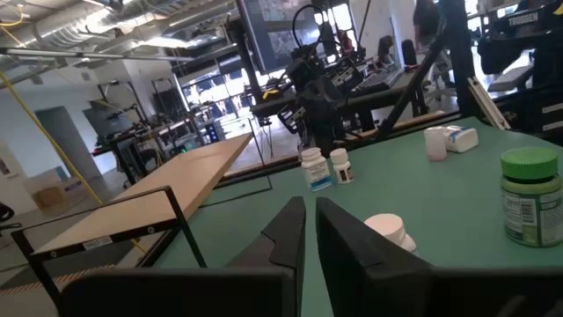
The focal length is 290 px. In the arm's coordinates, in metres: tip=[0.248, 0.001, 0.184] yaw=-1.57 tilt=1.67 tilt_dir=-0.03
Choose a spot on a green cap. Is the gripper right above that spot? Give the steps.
Green cap: pixel (529, 163)
Going straight down, the gripper lands: below the picture
Offset right in the picture ≈ 0.213 m
Offset up in the picture ≈ 0.171 m
Picture right, in the arm's axes = (cos(yaw), sin(yaw)) = (cos(-1.57), sin(-1.57)) = (0.001, -1.000)
Picture up, in the arm's axes = (-sin(yaw), cos(yaw)) = (1.000, 0.001)
Move = offset right · picture right + offset up · picture up = 0.213 · (0.001, -1.000) + 0.171 · (1.000, 0.001) = (0.171, -0.213) m
Target = tip + move = (0.248, 0.001) + (0.171, -0.213) = (0.419, -0.212) m
Distance to move = √(0.171² + (-0.213)²) = 0.273 m
Lined up (within 0.02 m)? 0.273 ≥ 0.02, so no
